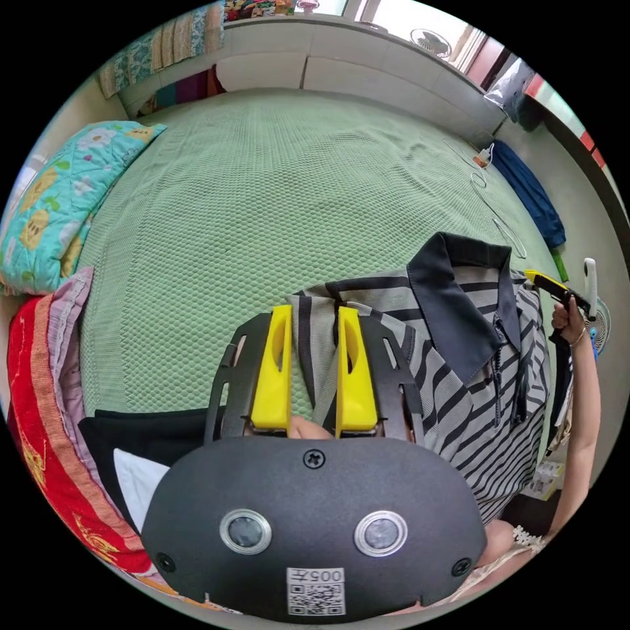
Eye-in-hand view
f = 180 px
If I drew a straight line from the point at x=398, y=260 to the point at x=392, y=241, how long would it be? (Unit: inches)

0.9 inches.

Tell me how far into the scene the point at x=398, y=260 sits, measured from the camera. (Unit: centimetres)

15.2 centimetres.

